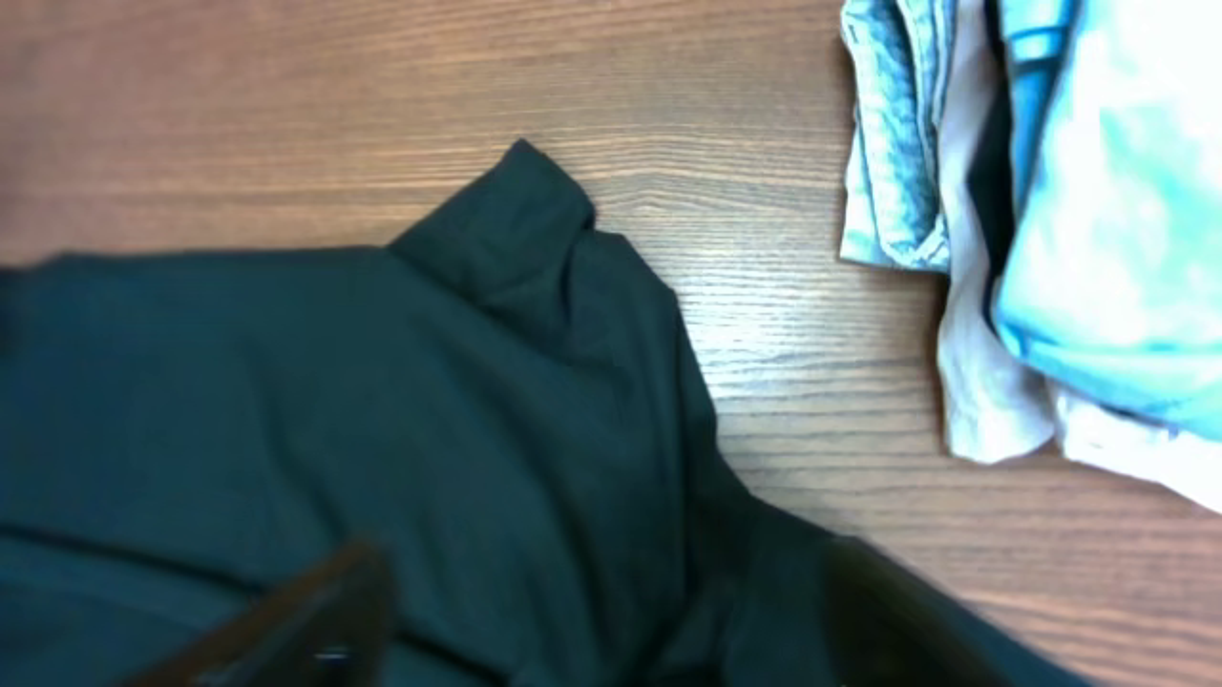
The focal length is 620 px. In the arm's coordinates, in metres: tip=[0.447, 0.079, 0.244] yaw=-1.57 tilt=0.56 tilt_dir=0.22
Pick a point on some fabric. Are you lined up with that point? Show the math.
Fabric: pixel (995, 403)
Spot straight below the gripper: (668, 459)
Offset right in the image ≈ 0.149 m
Offset up in the image ≈ 0.030 m
Image right, in the arm's axes = (cos(yaw), sin(yaw)) = (cos(-1.57), sin(-1.57)) = (0.001, -1.000)
Image up, in the arm's axes = (-sin(yaw), cos(yaw)) = (1.000, 0.001)
Move = offset right · image right + offset up · image up = 0.149 · (0.001, -1.000) + 0.030 · (1.000, 0.001) = (0.030, -0.149) m
Target = tip + move = (0.447, 0.079) + (0.030, -0.149) = (0.477, -0.070) m
Length of the move = √(0.030² + (-0.149)²) = 0.152 m
Lined up (within 0.02 m)? 0.152 ≥ 0.02, so no
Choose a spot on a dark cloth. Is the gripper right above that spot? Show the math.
Dark cloth: pixel (426, 394)
Spot straight below the gripper: (668, 459)
Offset right in the image ≈ -0.141 m
Offset up in the image ≈ 0.035 m
Image right, in the arm's axes = (cos(yaw), sin(yaw)) = (cos(-1.57), sin(-1.57)) = (0.001, -1.000)
Image up, in the arm's axes = (-sin(yaw), cos(yaw)) = (1.000, 0.001)
Move = offset right · image right + offset up · image up = -0.141 · (0.001, -1.000) + 0.035 · (1.000, 0.001) = (0.035, 0.141) m
Target = tip + move = (0.447, 0.079) + (0.035, 0.141) = (0.482, 0.220) m
Length of the move = √(0.035² + 0.141²) = 0.145 m
Lined up (within 0.02 m)? 0.145 ≥ 0.02, so no
